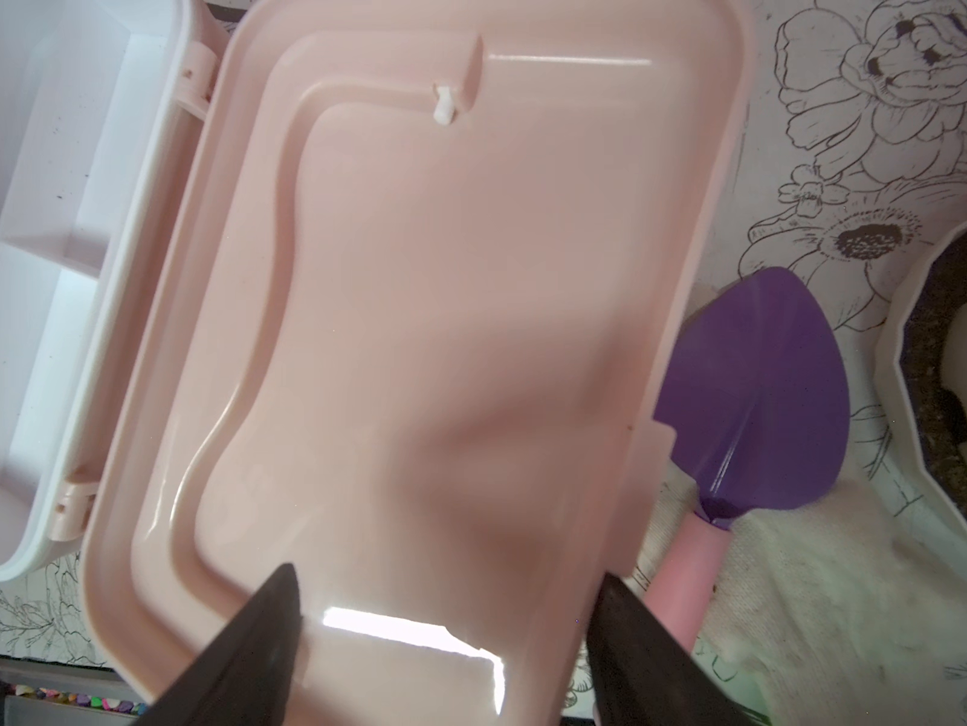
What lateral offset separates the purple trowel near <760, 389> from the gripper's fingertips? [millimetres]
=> right 138 mm
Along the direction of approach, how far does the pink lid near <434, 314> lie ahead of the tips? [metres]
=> roughly 0.048 m
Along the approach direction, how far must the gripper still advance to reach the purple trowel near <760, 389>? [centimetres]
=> roughly 9.0 cm
